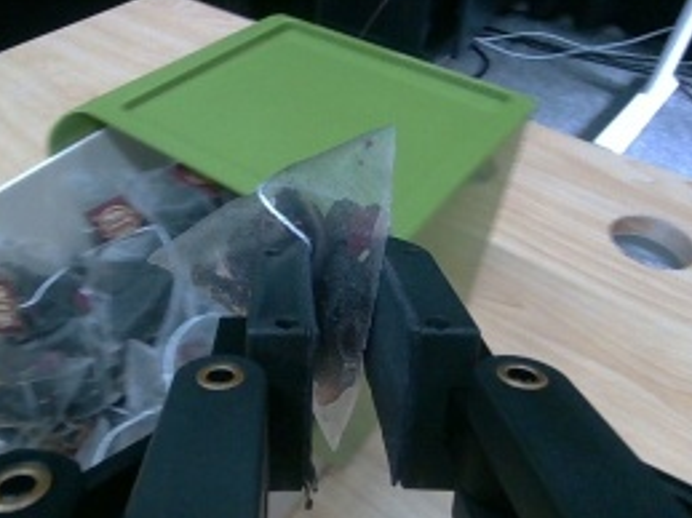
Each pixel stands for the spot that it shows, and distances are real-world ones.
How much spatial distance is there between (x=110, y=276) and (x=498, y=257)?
240mm

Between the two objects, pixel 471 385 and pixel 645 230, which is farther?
pixel 645 230

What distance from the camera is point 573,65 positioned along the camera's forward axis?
1844 mm

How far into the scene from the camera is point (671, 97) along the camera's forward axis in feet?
5.629

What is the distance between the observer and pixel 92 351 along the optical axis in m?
0.198

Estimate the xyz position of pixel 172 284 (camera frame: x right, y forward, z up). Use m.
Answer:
(-0.061, 0.199, -0.009)

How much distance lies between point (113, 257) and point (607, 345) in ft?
0.838

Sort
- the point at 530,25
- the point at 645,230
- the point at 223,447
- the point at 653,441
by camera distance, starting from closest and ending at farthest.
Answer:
the point at 223,447
the point at 653,441
the point at 645,230
the point at 530,25

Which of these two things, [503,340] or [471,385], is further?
[503,340]

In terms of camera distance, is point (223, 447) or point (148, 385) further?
point (148, 385)

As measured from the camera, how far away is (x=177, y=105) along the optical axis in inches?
9.06

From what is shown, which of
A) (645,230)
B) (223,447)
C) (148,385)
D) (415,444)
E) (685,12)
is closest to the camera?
(223,447)

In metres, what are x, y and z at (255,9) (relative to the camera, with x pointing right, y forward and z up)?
(-0.249, 1.561, 0.680)

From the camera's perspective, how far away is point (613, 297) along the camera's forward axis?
1.136 feet

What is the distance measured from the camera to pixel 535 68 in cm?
182.5

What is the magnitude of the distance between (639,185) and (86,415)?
38.9 cm

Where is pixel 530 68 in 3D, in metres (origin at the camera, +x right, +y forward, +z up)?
(0.549, 1.824, 0.577)

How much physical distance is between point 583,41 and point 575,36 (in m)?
0.044

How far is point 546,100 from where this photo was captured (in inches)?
66.59

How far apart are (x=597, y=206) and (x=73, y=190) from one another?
329 mm

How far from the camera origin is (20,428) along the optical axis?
170 millimetres

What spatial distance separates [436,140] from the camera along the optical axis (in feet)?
0.729
